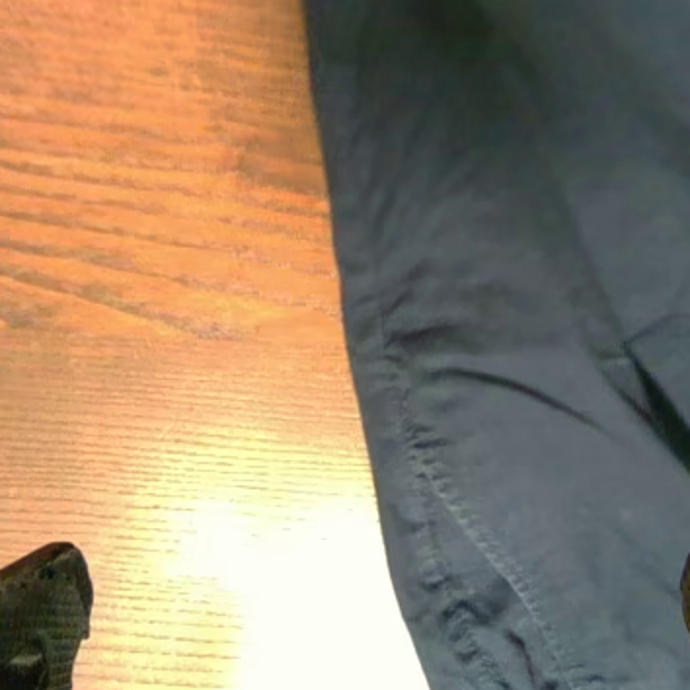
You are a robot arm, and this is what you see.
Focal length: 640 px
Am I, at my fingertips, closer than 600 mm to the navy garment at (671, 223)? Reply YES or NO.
YES
